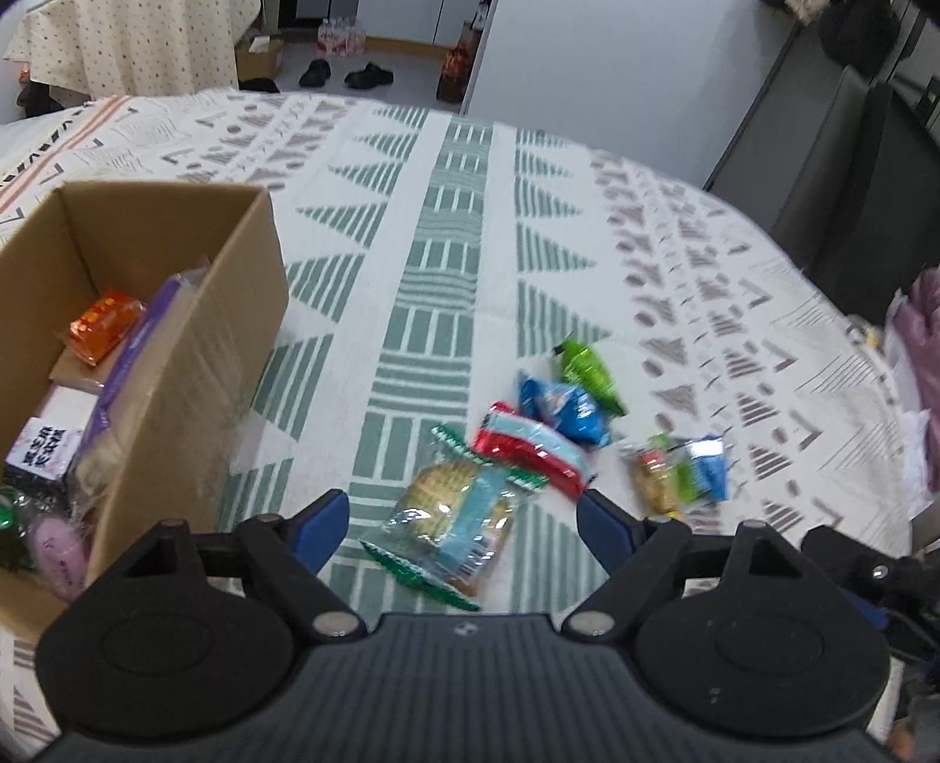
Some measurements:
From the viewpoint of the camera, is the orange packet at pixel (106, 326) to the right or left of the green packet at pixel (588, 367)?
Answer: left
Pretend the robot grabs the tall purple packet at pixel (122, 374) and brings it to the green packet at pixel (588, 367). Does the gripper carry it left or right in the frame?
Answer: right
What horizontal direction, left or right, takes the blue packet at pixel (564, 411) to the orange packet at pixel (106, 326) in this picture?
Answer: left
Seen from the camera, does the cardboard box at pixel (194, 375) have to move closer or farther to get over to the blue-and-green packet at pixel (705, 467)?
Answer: farther
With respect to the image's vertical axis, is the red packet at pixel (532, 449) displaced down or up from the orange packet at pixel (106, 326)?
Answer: down
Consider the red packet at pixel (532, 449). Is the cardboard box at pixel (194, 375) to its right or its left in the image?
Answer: left
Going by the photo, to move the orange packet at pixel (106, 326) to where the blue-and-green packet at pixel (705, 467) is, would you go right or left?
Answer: right
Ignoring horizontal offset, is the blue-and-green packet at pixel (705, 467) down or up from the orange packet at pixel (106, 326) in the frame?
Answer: down
